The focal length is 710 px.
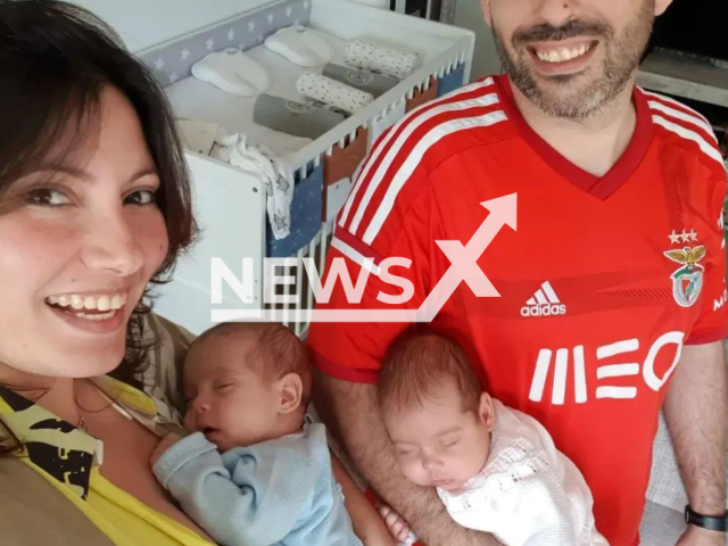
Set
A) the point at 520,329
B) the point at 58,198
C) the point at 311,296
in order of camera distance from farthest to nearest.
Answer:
the point at 311,296
the point at 520,329
the point at 58,198

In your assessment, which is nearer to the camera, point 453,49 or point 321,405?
point 321,405

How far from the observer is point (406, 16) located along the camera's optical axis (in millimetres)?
2779

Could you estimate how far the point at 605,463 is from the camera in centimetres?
120

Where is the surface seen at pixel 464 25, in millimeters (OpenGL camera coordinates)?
(465, 1144, -3285)

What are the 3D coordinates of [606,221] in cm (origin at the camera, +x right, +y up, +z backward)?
(38, 8, -112)

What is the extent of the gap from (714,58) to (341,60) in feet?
5.12

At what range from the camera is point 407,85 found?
2352 mm

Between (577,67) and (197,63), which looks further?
(197,63)

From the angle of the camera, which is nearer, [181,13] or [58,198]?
[58,198]

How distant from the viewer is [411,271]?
1115 mm

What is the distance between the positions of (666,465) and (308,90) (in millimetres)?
1560

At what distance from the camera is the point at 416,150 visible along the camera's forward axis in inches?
43.9

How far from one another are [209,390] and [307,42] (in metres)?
1.95

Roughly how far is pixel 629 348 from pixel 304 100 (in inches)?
62.1

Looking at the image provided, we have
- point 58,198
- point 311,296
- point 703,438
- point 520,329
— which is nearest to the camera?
point 58,198

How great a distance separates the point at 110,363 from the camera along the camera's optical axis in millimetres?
745

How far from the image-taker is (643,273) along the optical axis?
114cm

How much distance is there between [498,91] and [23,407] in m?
0.88

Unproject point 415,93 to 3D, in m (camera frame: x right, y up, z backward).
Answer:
(0.18, 0.62, -2.46)

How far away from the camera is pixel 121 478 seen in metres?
0.81

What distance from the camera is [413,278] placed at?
1.12 meters

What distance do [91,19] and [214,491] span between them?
1.90 feet
